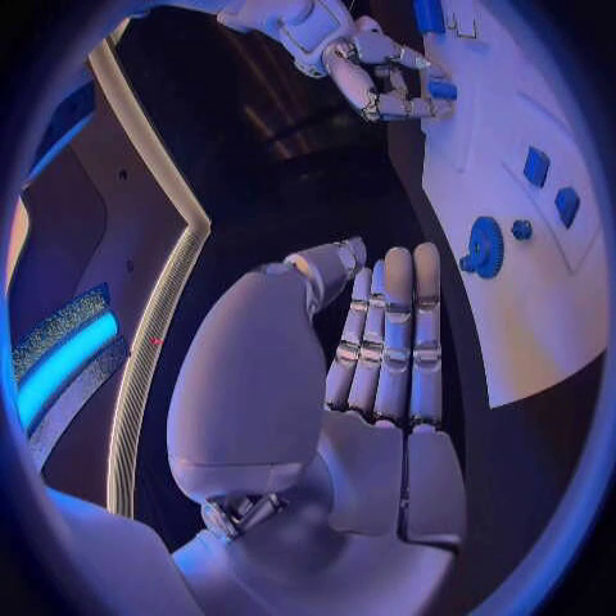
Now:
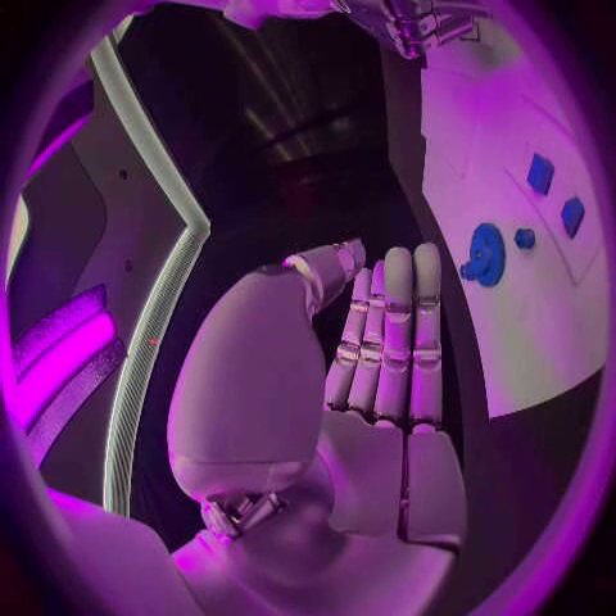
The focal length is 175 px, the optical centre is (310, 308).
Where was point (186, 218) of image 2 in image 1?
[187, 218]
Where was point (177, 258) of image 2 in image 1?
[178, 258]
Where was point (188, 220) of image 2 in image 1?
[188, 219]
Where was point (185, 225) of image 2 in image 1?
[185, 224]
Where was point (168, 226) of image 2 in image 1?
[169, 226]
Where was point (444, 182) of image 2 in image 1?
[443, 177]
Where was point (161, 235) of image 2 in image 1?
[161, 235]
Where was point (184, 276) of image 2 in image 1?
[185, 275]
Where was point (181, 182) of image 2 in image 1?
[181, 182]
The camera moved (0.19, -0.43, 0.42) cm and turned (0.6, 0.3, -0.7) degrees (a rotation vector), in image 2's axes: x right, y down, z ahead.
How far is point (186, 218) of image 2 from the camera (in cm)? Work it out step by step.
Match in image 1: (187, 218)
Lens distortion: too large to triangulate
Depth ≈ 155.7 cm
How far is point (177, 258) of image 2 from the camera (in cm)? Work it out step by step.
Match in image 1: (178, 258)
Lens distortion: too large to triangulate
Depth ≈ 145.6 cm
